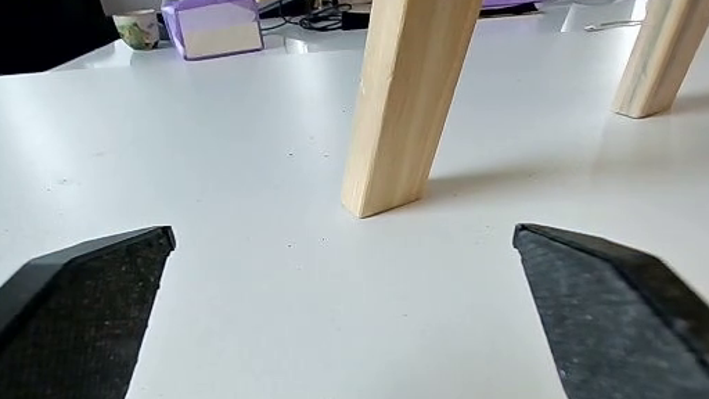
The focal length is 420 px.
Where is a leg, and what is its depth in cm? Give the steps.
Position in the image: (683, 4)
Endpoints: (640, 32), (693, 57)
Size in the image = √((693 − 640)² + (57 − 32)²) = 59 px
Actual size ≈ 3.5 cm
Distance = focal length × actual size / size in the image = 420 × 3.5 / 59 = 24.9 cm
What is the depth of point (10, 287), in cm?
6.3
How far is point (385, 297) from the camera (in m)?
0.153
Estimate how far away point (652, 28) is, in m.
0.253
